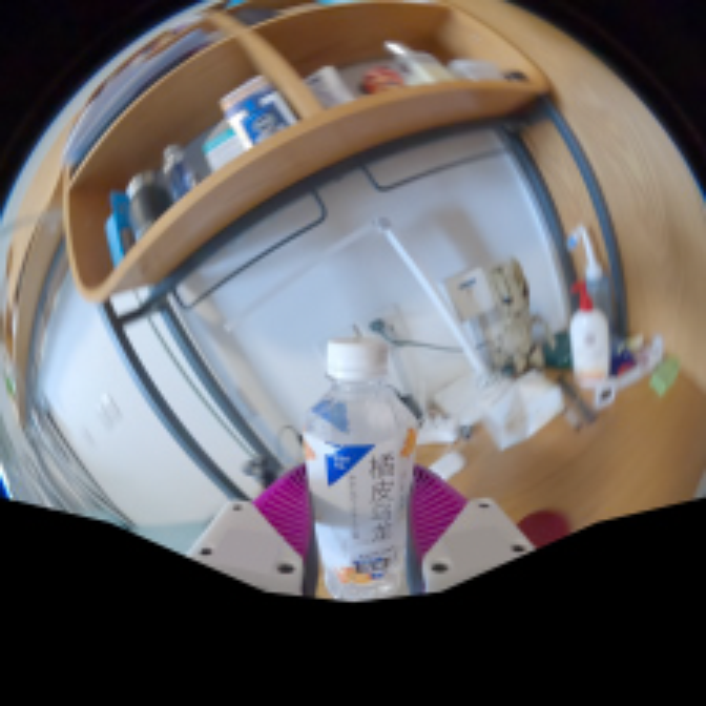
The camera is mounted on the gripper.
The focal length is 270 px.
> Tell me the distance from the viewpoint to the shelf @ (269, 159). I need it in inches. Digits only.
9.4
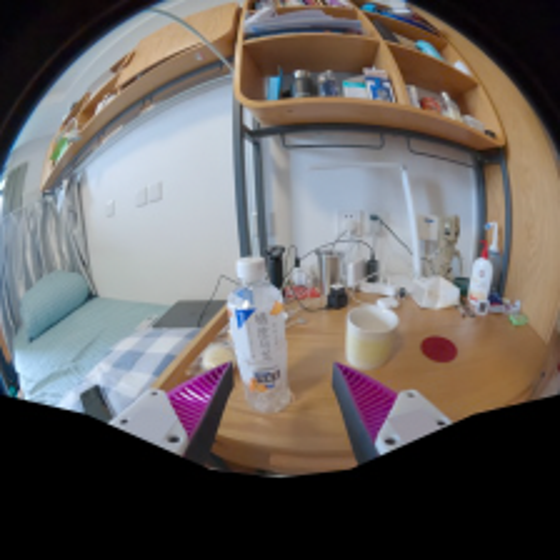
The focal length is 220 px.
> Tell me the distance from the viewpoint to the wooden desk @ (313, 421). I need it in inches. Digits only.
10.1
